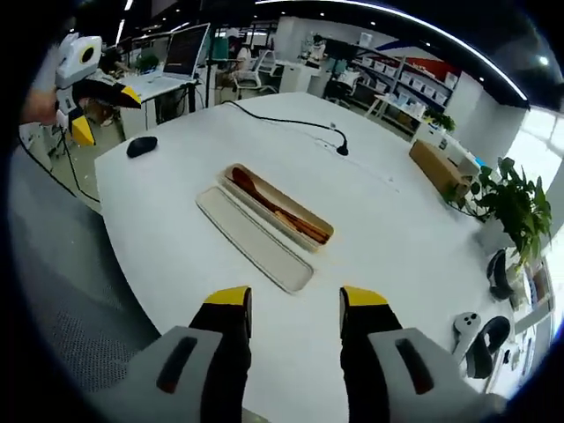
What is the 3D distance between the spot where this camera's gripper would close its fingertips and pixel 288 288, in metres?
0.133

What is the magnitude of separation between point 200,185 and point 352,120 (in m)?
0.807

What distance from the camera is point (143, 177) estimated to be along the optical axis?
0.324 m

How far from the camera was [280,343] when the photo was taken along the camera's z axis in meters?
0.190

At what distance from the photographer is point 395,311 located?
9.46 inches

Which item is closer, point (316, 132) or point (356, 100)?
point (316, 132)

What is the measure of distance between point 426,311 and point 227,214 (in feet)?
1.363

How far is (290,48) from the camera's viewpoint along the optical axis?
13.389 feet

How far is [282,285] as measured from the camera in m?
0.245

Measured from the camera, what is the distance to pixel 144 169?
13.43 inches

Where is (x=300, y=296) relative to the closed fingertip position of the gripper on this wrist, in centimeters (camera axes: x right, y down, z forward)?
(0.3, 7.1, 11.3)

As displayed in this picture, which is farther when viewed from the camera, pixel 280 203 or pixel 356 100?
pixel 356 100

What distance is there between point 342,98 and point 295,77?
5.413ft

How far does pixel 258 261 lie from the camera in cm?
26.4

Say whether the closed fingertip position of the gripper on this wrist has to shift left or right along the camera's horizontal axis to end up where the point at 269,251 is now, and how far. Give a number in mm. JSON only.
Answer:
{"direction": "left", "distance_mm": 44}

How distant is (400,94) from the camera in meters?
3.916

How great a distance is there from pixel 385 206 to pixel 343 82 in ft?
15.093

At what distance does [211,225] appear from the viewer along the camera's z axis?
28.9 centimetres

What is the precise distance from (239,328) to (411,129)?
5315mm

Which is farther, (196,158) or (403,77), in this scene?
(403,77)

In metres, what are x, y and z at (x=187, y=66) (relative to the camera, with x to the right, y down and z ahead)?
(-0.404, -0.546, 0.489)

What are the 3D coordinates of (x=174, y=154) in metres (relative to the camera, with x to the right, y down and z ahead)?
(-0.295, -0.132, 0.397)

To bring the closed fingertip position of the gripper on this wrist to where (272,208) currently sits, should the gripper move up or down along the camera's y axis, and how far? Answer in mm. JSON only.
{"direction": "up", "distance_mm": 52}

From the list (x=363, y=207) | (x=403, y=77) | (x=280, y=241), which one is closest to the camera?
(x=280, y=241)

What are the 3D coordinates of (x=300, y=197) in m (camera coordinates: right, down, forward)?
(0.019, -0.017, 0.373)

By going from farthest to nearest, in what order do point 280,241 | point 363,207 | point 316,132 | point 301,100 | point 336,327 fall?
point 301,100
point 316,132
point 363,207
point 280,241
point 336,327

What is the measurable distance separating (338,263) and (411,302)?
16.8 cm
